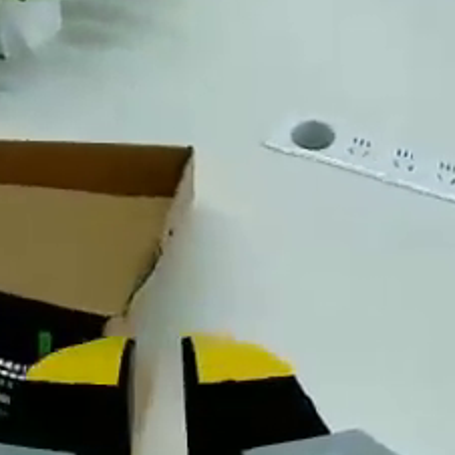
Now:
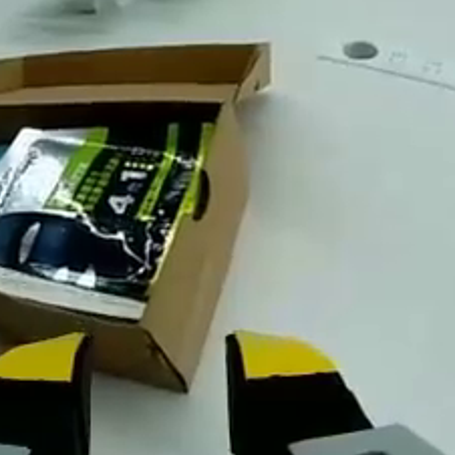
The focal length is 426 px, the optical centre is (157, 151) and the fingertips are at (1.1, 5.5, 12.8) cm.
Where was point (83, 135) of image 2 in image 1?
out of view
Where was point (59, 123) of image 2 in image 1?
out of view
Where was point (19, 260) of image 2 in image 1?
out of view
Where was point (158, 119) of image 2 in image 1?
[28, 322]
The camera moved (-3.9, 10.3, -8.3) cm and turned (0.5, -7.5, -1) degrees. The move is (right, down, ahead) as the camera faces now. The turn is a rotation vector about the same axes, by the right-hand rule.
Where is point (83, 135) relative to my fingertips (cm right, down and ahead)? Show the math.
Match in image 1: out of view, so can't triangulate
Depth by eye ~ 29.6 cm
Right of the camera = (x - centre x) * depth / focal length = (83 - 157) * 29.6 / 426 = -5.1 cm
Down from the camera = (y - centre y) * depth / focal length = (135 - 151) * 29.6 / 426 = -1.1 cm
Offset = (right, down, depth) - fingertips = (-5.1, -1.1, 29.6) - (1.1, 5.5, 12.8) = (-6.2, -6.6, 16.8) cm
Would the fingertips close on that exact spot? no
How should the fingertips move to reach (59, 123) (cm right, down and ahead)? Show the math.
Match in image 1: out of view, so can't triangulate
Depth by eye ~ 32.0 cm
Right of the camera = (x - centre x) * depth / focal length = (59 - 157) * 32.0 / 426 = -7.4 cm
Down from the camera = (y - centre y) * depth / focal length = (123 - 151) * 32.0 / 426 = -2.1 cm
Offset = (right, down, depth) - fingertips = (-7.4, -2.1, 32.0) - (1.1, 5.5, 12.8) = (-8.5, -7.6, 19.2) cm
Would the fingertips close on that exact spot? no
